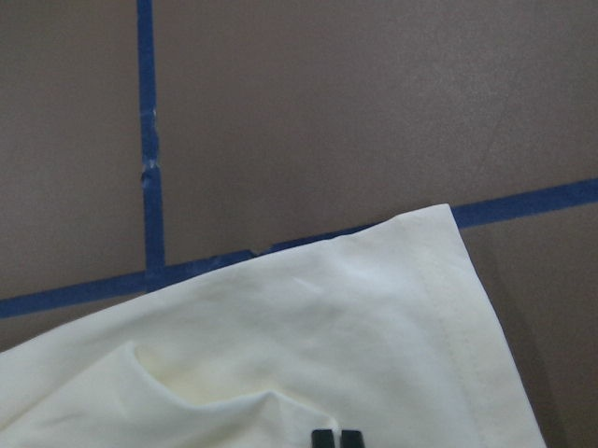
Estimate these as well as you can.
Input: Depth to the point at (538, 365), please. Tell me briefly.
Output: The point at (538, 365) appears at a camera distance of 15.7 cm.
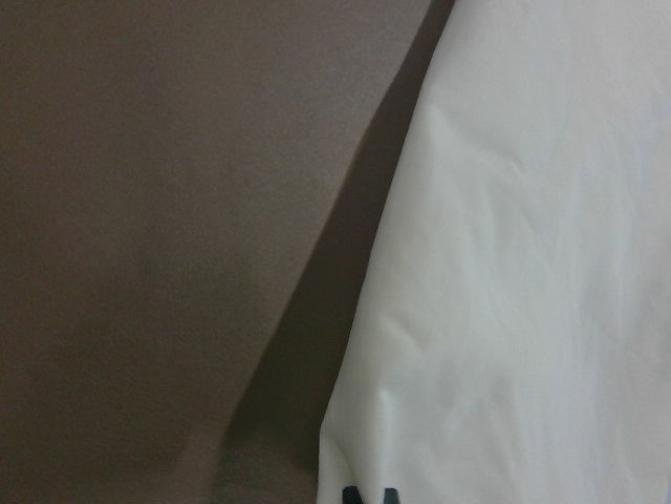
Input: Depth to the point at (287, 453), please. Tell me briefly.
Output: The point at (287, 453) appears at a camera distance of 16.1 cm.
